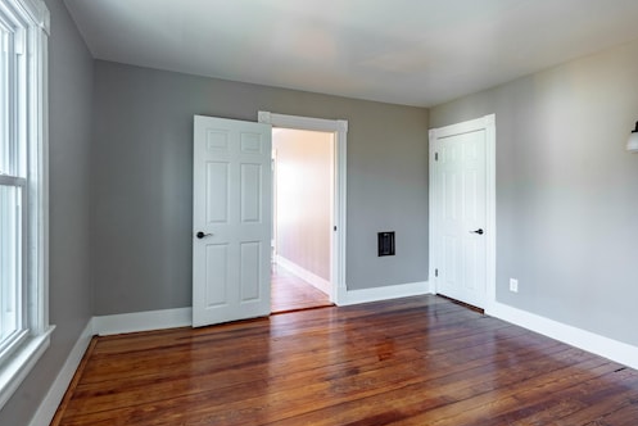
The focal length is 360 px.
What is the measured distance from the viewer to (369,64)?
3231 millimetres

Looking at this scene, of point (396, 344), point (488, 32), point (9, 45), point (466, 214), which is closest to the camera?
point (9, 45)

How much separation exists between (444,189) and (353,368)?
8.69 ft

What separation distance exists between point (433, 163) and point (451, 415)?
318cm

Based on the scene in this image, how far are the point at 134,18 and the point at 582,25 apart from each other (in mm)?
3076

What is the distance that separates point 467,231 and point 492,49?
6.73 feet

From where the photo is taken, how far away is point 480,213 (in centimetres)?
400

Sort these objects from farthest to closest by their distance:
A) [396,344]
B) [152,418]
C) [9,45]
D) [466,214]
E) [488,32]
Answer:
[466,214], [396,344], [488,32], [152,418], [9,45]

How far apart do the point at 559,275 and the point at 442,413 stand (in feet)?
6.22

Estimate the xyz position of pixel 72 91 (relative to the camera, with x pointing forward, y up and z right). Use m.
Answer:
(2.50, 0.84, -1.70)

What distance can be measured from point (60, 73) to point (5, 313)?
4.72 ft

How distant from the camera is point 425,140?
471 cm

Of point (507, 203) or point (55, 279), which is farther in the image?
point (507, 203)

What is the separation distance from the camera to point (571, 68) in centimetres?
306

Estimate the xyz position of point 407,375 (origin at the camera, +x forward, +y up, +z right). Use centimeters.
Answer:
(261, -115, 63)

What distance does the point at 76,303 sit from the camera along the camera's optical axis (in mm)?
2681

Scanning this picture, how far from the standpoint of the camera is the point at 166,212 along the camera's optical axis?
138 inches

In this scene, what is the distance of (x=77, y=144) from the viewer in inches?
105

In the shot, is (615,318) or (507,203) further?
(507,203)

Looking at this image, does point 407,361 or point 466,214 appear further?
point 466,214

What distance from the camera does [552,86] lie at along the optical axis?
322cm

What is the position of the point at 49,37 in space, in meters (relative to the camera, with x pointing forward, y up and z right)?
(1.99, 0.97, -1.48)

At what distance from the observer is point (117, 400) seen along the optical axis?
7.50 ft
